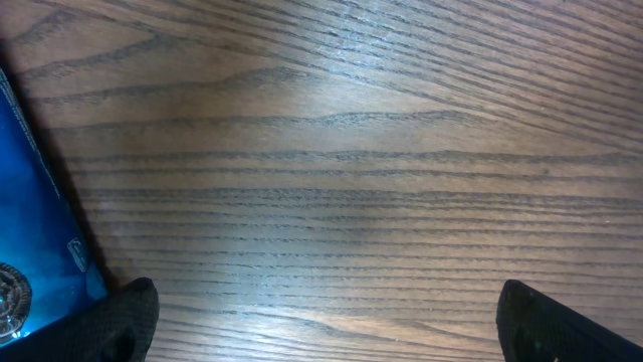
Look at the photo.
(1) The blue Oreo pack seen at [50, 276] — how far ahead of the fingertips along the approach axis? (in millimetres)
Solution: 24
